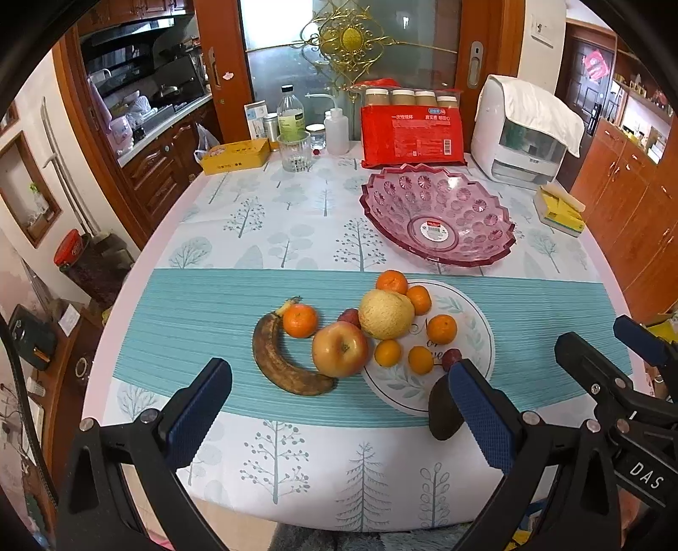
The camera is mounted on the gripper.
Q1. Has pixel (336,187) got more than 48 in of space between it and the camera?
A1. no

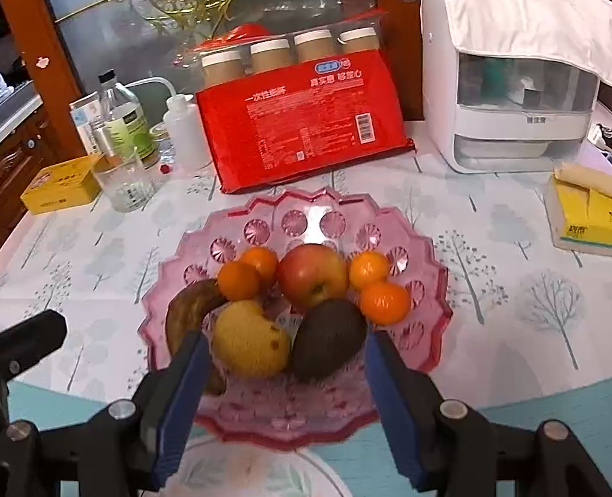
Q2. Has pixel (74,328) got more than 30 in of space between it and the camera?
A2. no

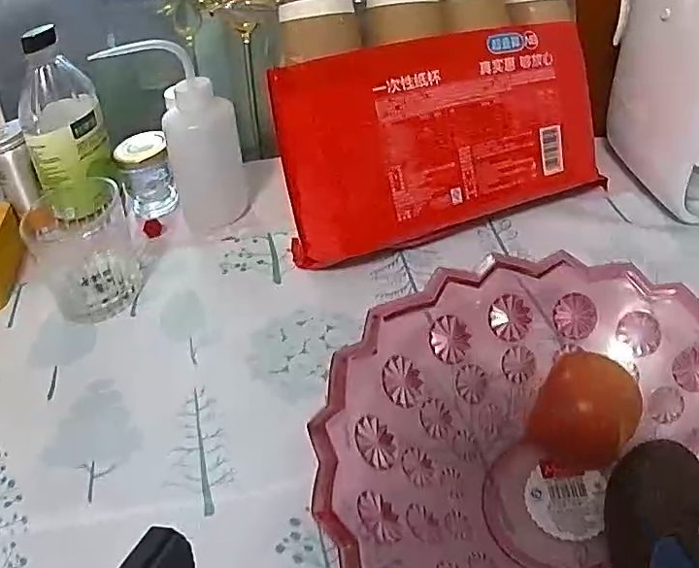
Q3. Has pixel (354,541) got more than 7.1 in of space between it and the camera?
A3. yes

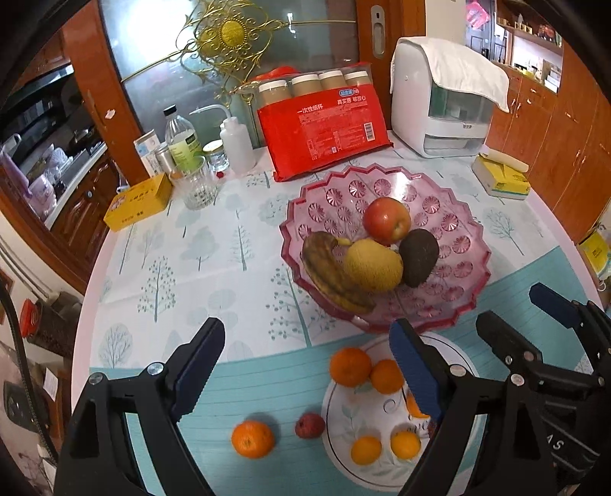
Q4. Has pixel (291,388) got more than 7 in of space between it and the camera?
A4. yes

